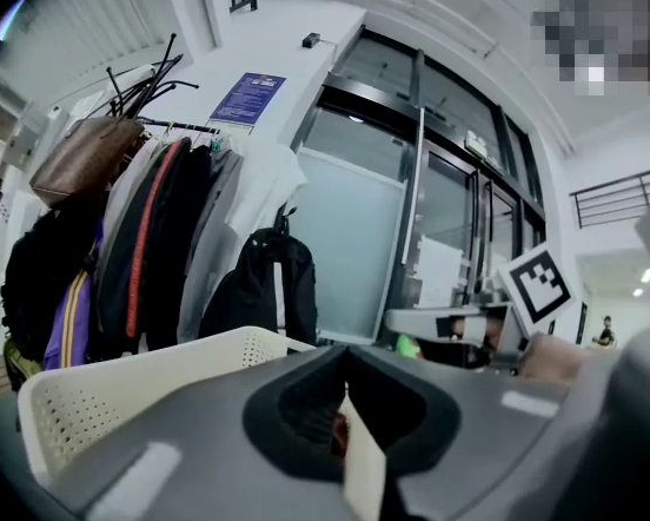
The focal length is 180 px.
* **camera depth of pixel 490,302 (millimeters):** 128
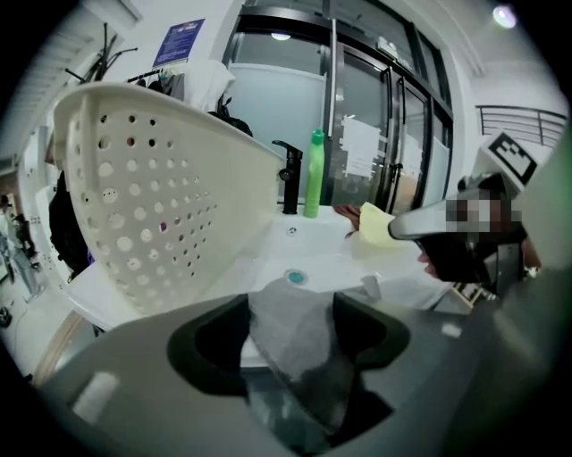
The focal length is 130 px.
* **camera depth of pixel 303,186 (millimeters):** 1226
